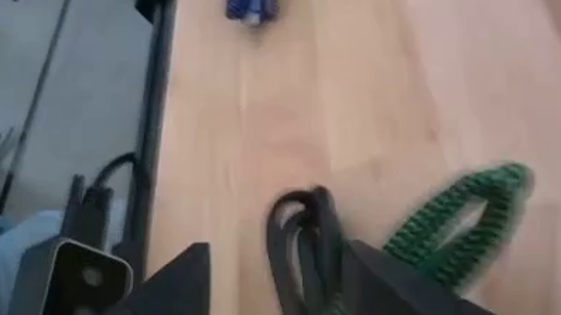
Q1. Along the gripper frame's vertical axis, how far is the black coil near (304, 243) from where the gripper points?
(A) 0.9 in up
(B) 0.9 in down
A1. B

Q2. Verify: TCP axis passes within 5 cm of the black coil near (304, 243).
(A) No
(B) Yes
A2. B

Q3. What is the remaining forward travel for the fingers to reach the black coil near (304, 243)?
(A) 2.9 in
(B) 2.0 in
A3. B

